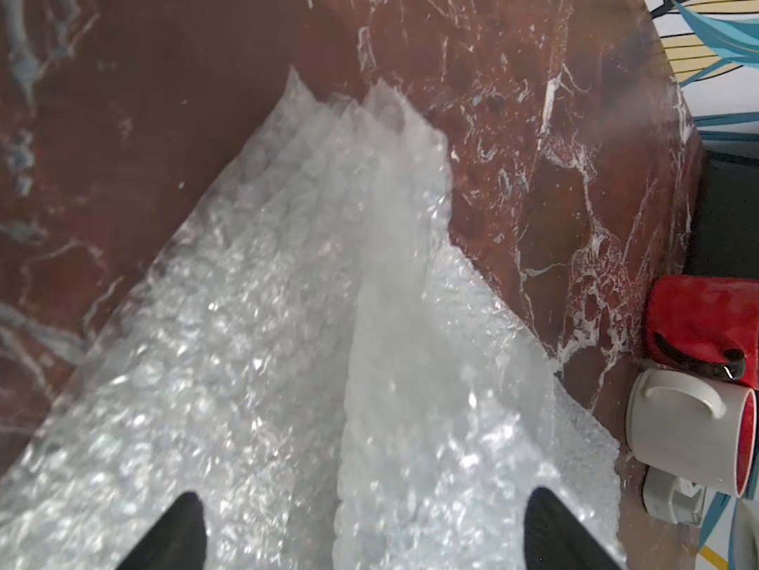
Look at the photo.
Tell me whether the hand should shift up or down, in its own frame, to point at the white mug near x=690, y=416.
It's down.
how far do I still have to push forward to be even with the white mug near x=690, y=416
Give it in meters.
0.223 meters.
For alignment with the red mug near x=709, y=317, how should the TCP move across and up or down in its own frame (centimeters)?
The gripper should go 29.8 centimeters right and 14.9 centimeters down.
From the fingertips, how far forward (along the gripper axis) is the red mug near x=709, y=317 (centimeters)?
27.0 centimeters.
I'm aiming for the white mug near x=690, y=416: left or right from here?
Pretty sure it's right.
